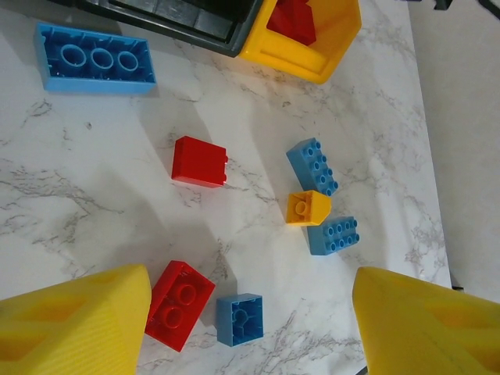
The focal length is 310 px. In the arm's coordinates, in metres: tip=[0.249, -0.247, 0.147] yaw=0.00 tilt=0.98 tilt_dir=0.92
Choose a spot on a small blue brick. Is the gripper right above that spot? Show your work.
Small blue brick: at (308, 160)
Spot straight below the gripper: (110, 262)
Gap right in the image: about 0.175 m
Gap up in the image: about 0.099 m
Image right, in the arm's axes = (cos(yaw), sin(yaw)) = (cos(0.00), sin(0.00)) = (1.000, 0.000)
Image up, in the arm's axes = (-sin(yaw), cos(yaw)) = (0.000, 1.000)
Move = gap right * image right + gap up * image up = 0.175 * (1.000, 0.000) + 0.099 * (0.000, 1.000) = (0.175, 0.099) m
New position = tip + move = (0.249, -0.247) + (0.175, 0.099) = (0.424, -0.148) m
Distance to move = sqrt(0.175^2 + 0.099^2) = 0.201 m
Lined up (within 0.02 m)? 0.201 >= 0.02, so no
